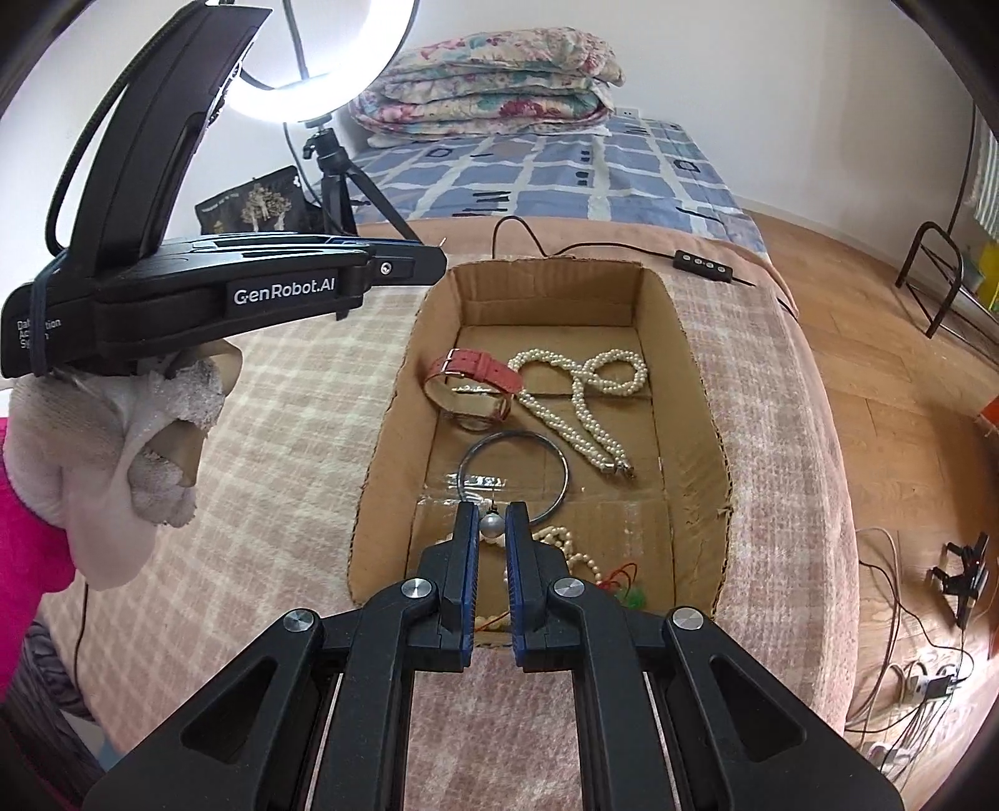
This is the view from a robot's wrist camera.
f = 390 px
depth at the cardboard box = 7.9 inches
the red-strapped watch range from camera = 10.2 inches
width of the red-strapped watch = 2.3 inches
